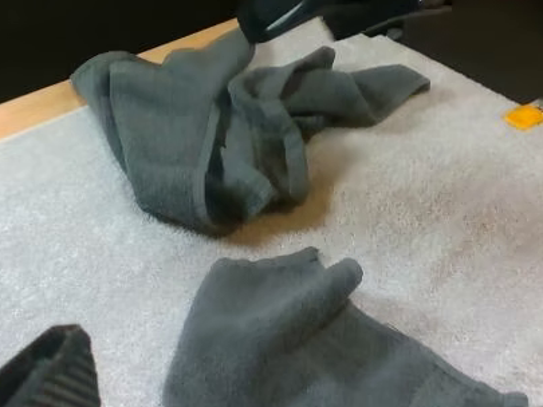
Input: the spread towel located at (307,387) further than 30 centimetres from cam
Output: Yes.
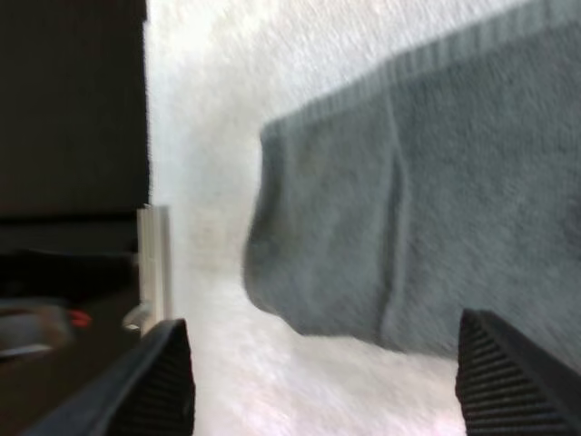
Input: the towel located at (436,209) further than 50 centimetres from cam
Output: No.
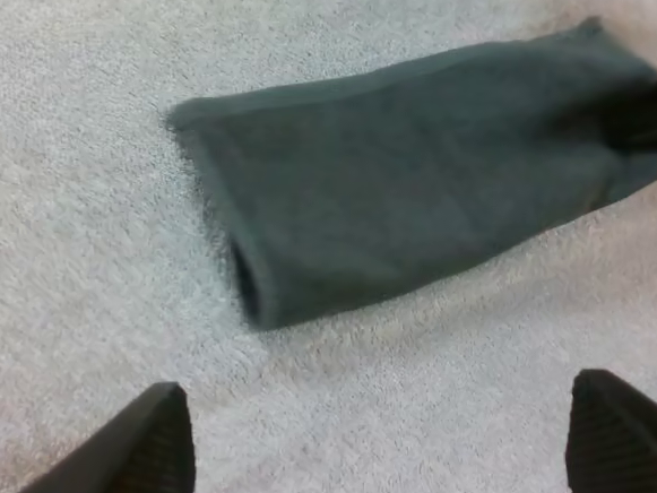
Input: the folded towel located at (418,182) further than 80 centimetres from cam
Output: No.
